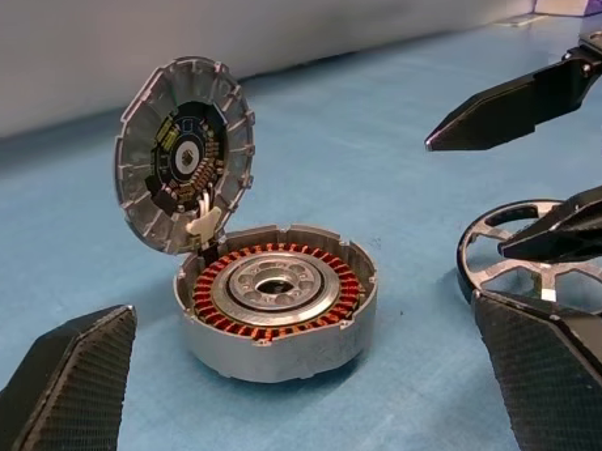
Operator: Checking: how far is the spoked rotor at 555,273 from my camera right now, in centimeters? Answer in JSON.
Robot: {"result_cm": 25.3}
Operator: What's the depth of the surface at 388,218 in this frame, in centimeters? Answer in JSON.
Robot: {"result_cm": 36.0}
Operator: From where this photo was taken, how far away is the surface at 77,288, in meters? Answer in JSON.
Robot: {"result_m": 0.285}
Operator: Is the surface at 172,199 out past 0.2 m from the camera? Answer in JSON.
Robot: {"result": true}
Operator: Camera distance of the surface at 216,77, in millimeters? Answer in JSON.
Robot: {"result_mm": 234}
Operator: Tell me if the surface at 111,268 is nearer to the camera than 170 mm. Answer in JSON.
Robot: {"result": false}
